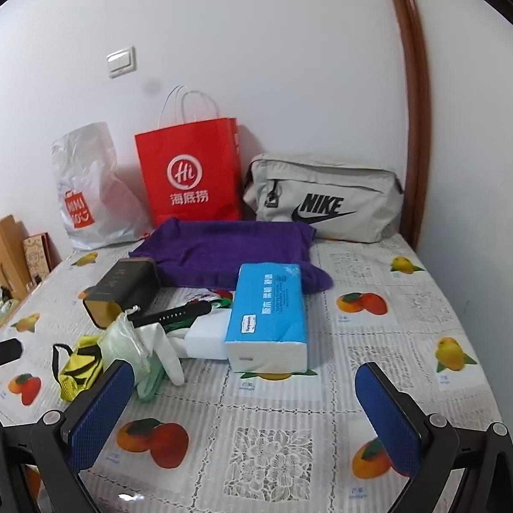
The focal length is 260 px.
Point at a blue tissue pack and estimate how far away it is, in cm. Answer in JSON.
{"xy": [266, 337], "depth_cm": 26.9}
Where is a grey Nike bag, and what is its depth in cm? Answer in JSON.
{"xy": [348, 201], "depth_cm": 50.9}
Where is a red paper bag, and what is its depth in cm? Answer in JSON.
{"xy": [188, 163], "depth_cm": 54.4}
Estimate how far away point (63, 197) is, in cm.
52.1
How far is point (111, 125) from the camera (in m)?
0.584
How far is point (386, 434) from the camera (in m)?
0.074
